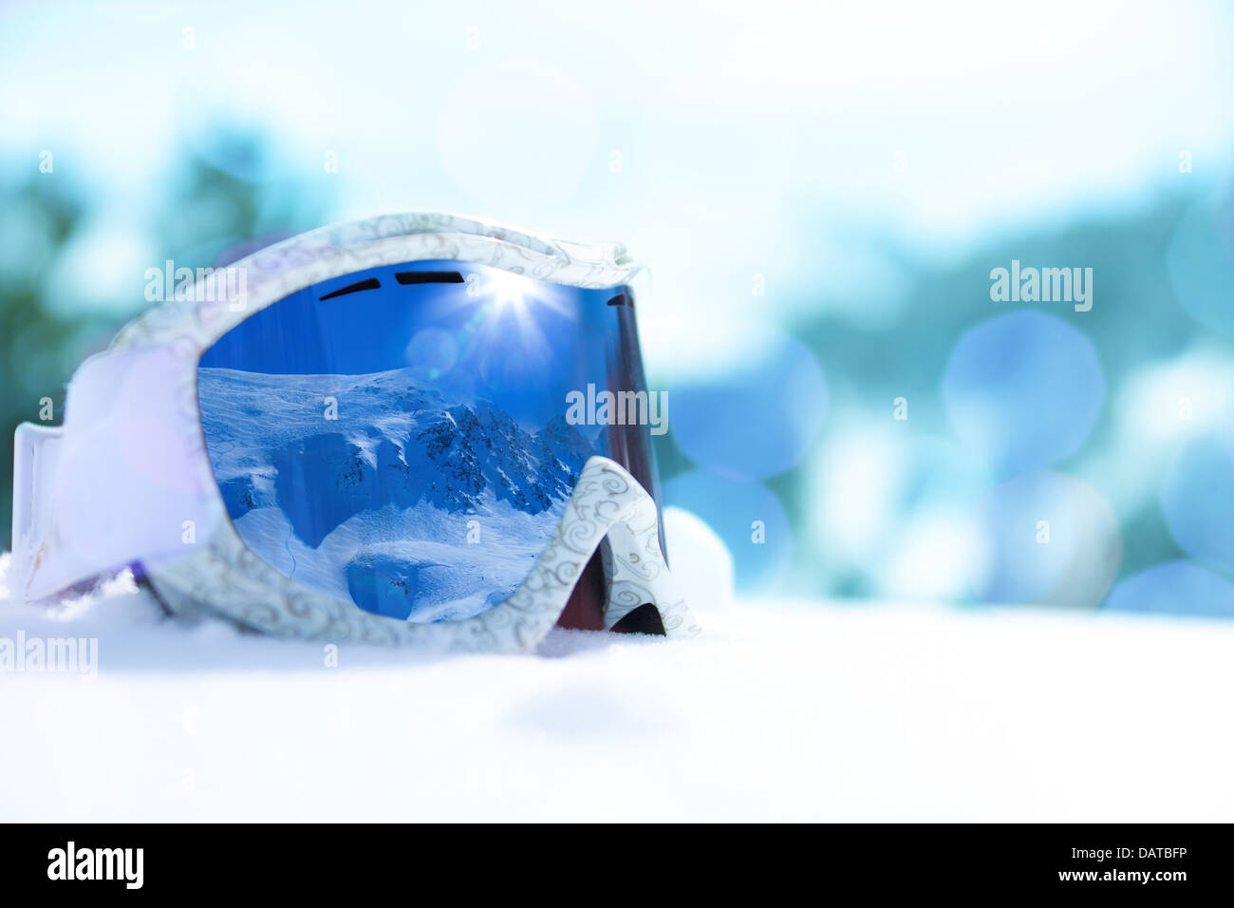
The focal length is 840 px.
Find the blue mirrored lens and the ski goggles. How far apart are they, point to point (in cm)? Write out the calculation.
Blue mirrored lens: pixel (418, 427), depth ≈ 22.2 cm
Ski goggles: pixel (366, 446), depth ≈ 21.7 cm
Difference across the image ≈ 1.3 cm
Depth difference = 22.2 − 21.7 = 0.5 cm
Total distance = √(difference across the image² + depth difference²) = √(1.3² + 0.5²) = 1.4 cm
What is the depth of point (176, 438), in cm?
20.3
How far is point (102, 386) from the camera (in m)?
0.205
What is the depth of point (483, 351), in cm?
23.5
